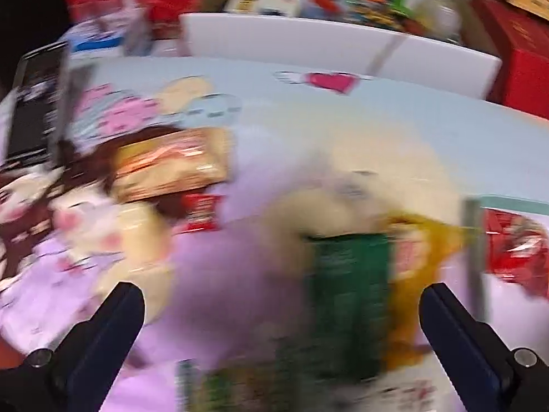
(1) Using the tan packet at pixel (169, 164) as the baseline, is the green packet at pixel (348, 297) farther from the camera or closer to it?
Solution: closer
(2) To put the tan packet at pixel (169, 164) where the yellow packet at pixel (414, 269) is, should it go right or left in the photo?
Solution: right
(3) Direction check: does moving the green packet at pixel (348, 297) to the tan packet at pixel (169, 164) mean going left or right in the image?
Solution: left
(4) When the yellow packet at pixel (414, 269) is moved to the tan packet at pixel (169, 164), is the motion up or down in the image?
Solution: up
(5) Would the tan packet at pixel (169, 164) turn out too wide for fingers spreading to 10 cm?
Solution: no
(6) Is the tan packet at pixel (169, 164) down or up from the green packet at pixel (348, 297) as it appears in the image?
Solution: up
